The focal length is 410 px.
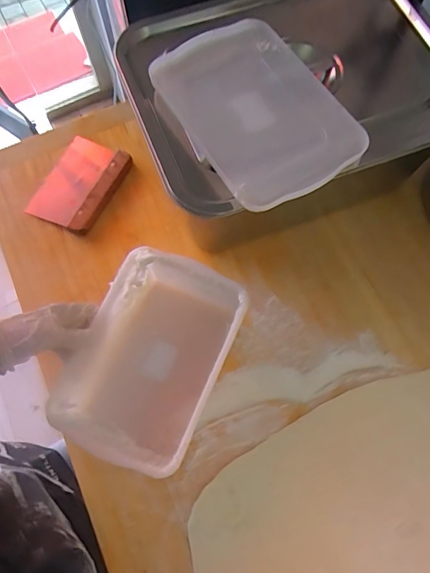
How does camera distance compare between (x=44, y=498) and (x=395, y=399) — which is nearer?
(x=44, y=498)

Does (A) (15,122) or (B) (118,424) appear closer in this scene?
(B) (118,424)

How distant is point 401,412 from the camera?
508 mm

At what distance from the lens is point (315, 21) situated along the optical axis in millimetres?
637

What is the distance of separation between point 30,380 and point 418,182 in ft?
3.877

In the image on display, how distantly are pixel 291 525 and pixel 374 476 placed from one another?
0.114 meters

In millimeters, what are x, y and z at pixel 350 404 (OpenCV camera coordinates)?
(168, 147, 508)

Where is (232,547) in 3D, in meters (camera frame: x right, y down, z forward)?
(0.019, 0.293, 0.459)

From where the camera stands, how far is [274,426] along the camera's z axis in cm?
49.9

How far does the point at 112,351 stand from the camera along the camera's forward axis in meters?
0.528

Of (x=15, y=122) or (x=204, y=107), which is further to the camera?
(x=15, y=122)

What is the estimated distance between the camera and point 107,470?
0.479m

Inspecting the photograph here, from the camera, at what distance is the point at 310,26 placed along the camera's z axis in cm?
63.7

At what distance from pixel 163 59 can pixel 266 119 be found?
14.9cm

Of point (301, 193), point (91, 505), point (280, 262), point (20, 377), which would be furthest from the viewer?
point (20, 377)

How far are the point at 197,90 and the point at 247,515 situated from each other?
49.6cm

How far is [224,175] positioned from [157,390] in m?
0.278

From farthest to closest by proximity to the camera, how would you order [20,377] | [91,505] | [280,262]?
[20,377] > [280,262] > [91,505]

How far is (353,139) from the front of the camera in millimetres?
441

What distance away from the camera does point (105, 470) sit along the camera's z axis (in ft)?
1.572

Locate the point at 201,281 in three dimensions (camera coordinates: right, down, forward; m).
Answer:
(-0.016, -0.006, 0.493)

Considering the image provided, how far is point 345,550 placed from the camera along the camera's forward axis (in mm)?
453

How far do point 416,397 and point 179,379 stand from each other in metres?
0.299
